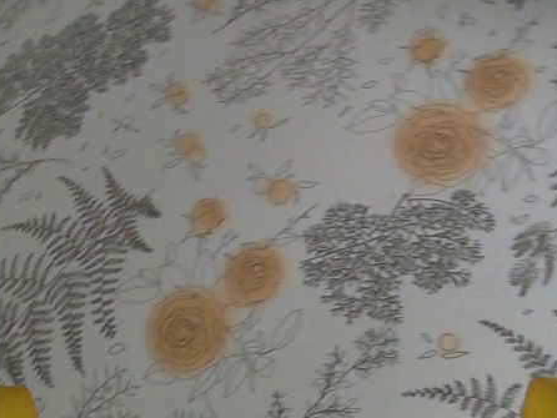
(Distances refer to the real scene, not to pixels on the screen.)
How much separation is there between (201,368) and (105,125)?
0.496 ft

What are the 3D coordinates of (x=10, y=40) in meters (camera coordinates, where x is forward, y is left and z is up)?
(0.326, 0.181, 0.114)

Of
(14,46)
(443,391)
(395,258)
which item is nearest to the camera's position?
(443,391)

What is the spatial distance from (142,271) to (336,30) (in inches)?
6.44

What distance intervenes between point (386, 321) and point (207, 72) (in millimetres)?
167

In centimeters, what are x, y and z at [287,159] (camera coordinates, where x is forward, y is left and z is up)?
(24.6, -0.5, 2.5)

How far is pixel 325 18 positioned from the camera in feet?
0.891

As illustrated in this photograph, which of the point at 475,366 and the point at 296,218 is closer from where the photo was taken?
the point at 475,366

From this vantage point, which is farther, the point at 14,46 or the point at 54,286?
the point at 14,46

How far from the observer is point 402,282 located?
8.34 inches

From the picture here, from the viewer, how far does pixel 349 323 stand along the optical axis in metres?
0.211

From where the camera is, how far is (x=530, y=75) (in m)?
0.232

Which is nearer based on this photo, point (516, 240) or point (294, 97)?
point (516, 240)

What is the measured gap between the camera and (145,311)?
23.5 centimetres

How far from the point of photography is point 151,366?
0.224 m

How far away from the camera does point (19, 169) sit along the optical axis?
285mm

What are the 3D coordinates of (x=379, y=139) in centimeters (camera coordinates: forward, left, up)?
(23.8, -4.9, 3.4)

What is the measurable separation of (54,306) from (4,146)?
0.113m

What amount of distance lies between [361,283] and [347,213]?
0.034 meters

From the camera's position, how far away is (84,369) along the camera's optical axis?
0.231 meters

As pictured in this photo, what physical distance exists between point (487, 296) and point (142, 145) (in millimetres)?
190

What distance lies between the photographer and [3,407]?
8.3cm

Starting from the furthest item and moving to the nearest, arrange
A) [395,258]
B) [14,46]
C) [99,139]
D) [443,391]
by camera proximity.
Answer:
1. [14,46]
2. [99,139]
3. [395,258]
4. [443,391]
